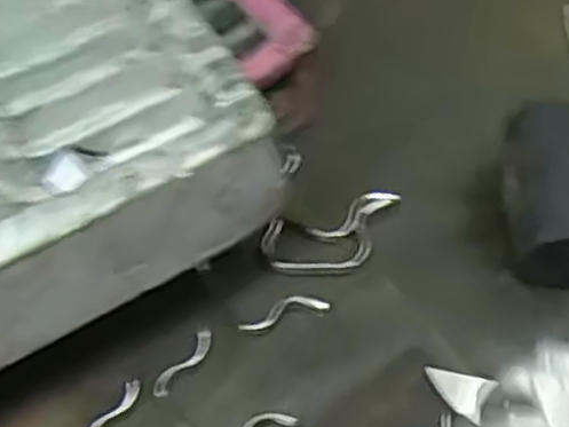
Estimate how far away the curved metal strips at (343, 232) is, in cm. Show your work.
Edges: (260, 241), (400, 202)
True size ≈ 10.0 cm
Apparent size = √((400 − 260)² + (241 − 202)²) = 145 px
Focal length ≈ 820 px
Distance = focal length × true size ÷ apparent size = 820 × 10.0 ÷ 145 = 56.6 cm
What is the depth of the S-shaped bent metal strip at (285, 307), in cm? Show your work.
Edges: (236, 327), (324, 300)
True size ≈ 6.2 cm
Apparent size = √((324 − 236)² + (327 − 300)²) = 92 px
Distance = focal length × true size ÷ apparent size = 820 × 6.2 ÷ 92 = 55.3 cm
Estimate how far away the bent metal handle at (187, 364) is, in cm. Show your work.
Edges: (211, 332), (155, 396)
True size ≈ 5.5 cm
Apparent size = √((211 − 155)² + (396 − 332)²) = 85 px
Distance = focal length × true size ÷ apparent size = 820 × 5.5 ÷ 85 = 53.1 cm
